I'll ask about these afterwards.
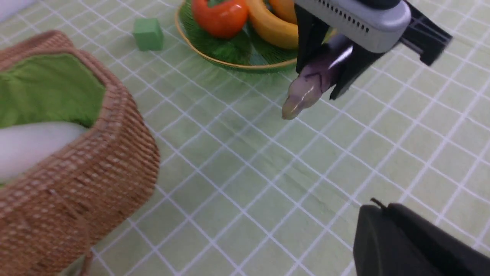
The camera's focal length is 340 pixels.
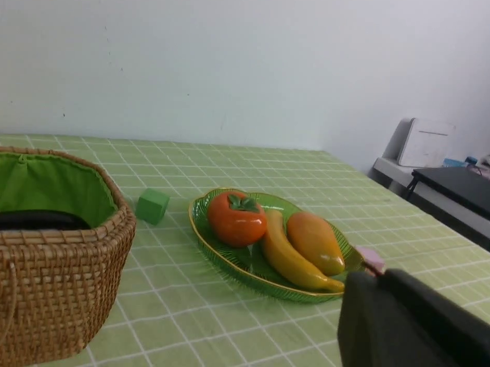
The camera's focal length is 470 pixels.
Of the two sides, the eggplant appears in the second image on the left.
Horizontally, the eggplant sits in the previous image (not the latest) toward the right.
